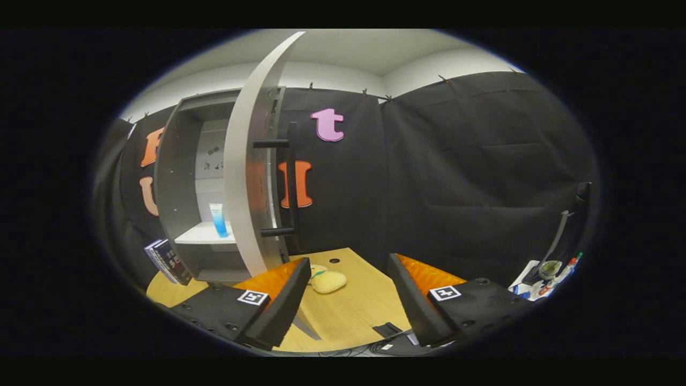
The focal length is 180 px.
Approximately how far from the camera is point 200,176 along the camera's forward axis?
303mm

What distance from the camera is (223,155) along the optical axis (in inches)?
12.95

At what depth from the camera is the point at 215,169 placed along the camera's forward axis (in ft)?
1.057

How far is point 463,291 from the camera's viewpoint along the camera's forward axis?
0.204 feet

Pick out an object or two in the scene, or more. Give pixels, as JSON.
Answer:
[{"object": "cabinet", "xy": [177, 177]}, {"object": "bench", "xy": [348, 316]}]

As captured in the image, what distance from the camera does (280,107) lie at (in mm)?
280
